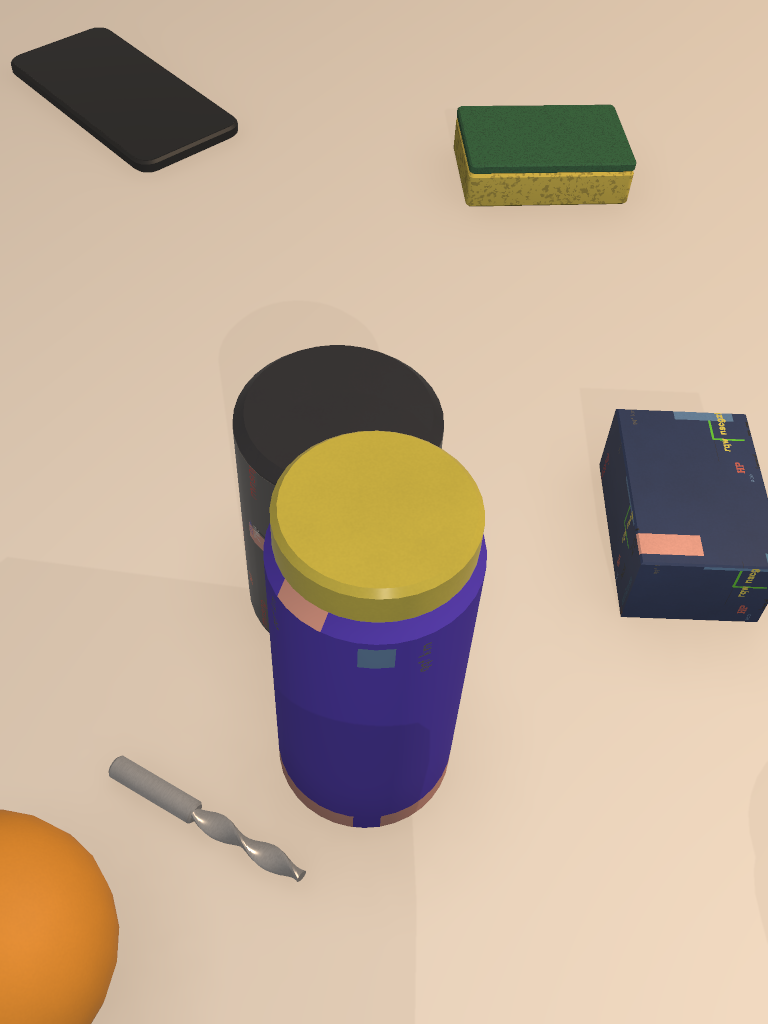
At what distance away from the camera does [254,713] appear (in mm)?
420

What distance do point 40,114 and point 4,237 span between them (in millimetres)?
124

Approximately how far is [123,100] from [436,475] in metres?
0.48

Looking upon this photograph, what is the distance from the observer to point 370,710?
1.042ft

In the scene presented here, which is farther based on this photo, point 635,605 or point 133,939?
point 635,605

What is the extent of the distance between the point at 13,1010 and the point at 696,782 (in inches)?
9.90

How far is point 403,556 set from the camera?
0.28 metres

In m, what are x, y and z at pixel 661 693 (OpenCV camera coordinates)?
(0.112, 0.073, 0.433)

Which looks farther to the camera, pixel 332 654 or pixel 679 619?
pixel 679 619

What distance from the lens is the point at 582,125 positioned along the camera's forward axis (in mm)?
639

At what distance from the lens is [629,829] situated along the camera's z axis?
0.40m

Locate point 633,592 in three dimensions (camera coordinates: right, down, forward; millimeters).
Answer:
(102, 33, 440)

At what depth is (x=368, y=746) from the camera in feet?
1.10

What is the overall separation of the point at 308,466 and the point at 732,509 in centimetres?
21.8

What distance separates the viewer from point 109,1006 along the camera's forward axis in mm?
351

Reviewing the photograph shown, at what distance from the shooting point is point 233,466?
499 mm

